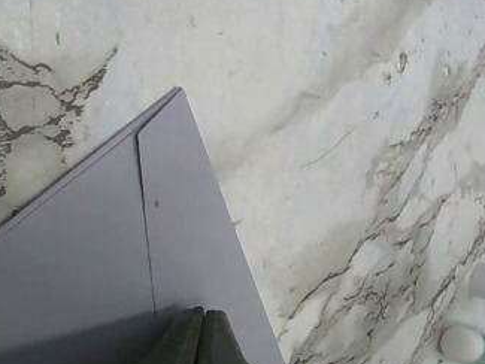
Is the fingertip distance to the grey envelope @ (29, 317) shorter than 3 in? Yes.
